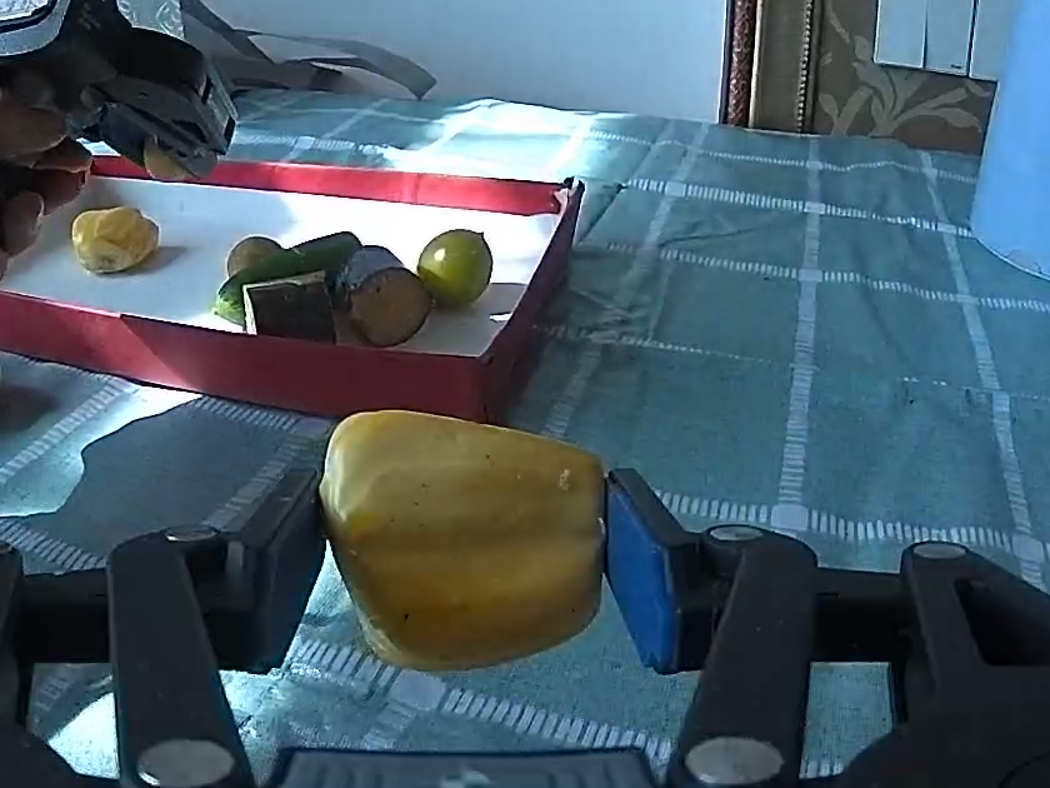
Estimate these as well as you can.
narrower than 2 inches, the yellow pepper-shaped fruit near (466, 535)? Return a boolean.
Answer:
True
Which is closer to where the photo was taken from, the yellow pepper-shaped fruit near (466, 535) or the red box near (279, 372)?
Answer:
yellow pepper-shaped fruit
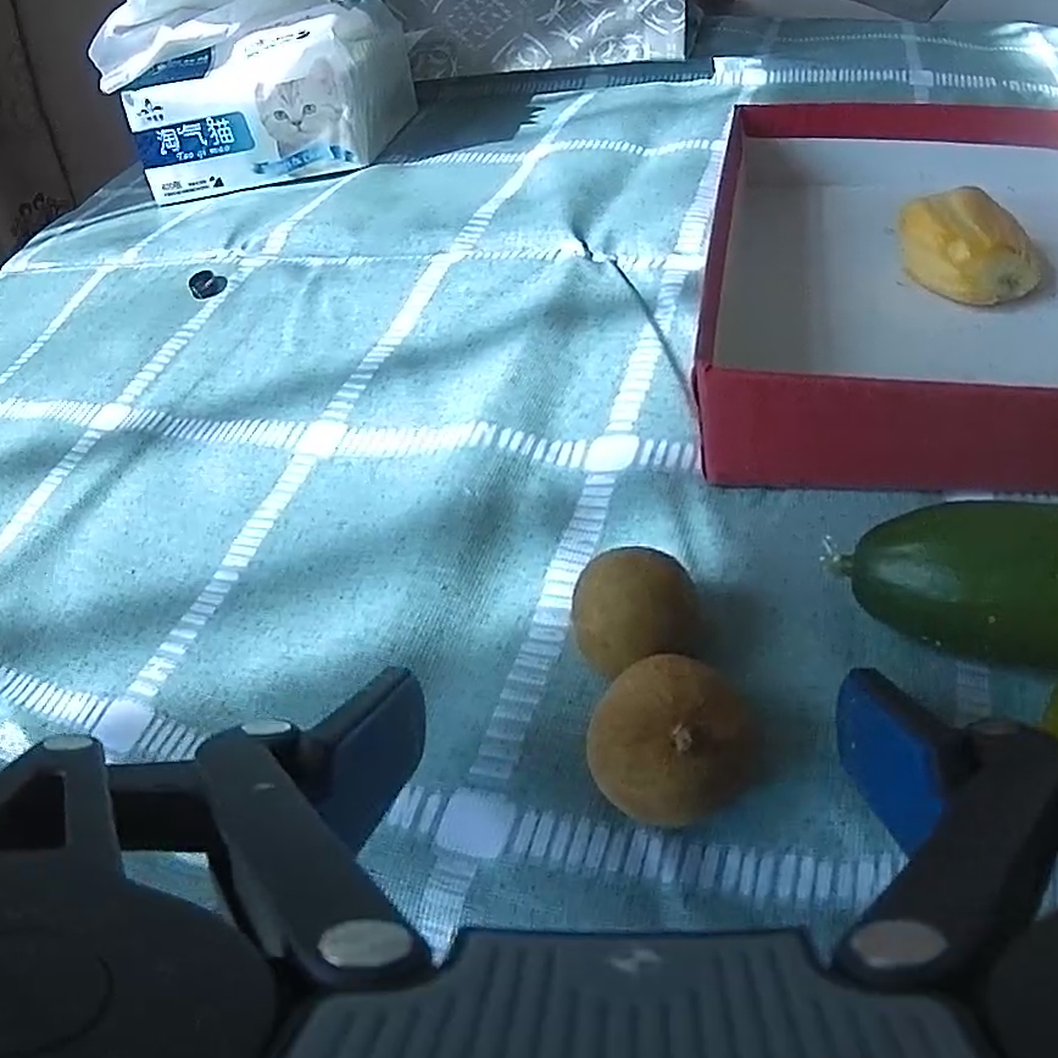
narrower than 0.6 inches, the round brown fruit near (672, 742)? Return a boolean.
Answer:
False
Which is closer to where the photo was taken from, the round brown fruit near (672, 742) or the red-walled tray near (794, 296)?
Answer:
round brown fruit
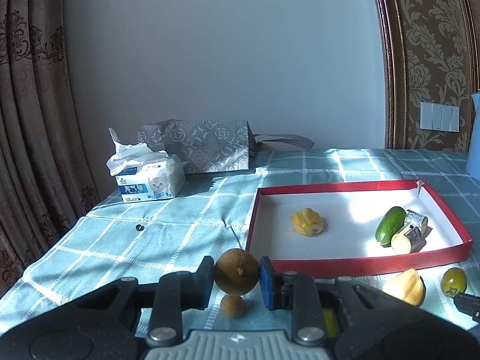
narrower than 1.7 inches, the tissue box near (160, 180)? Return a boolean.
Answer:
False
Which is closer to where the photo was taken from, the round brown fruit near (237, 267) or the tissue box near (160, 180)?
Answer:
round brown fruit
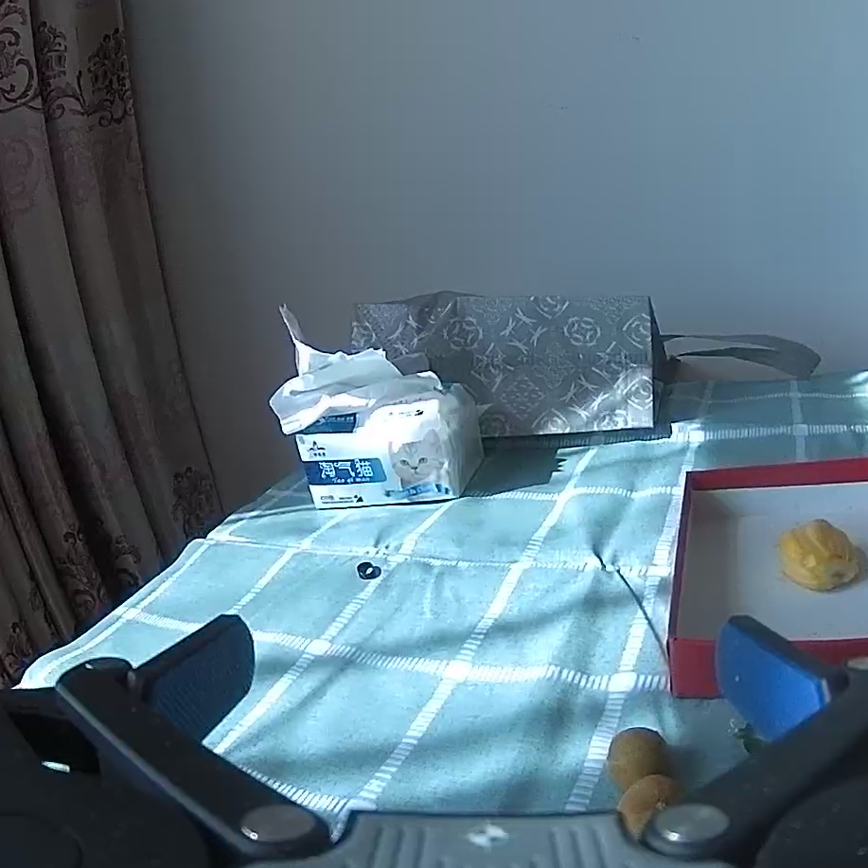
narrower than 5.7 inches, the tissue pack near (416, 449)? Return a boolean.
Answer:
True
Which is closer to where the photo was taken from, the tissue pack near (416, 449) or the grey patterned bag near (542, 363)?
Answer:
tissue pack
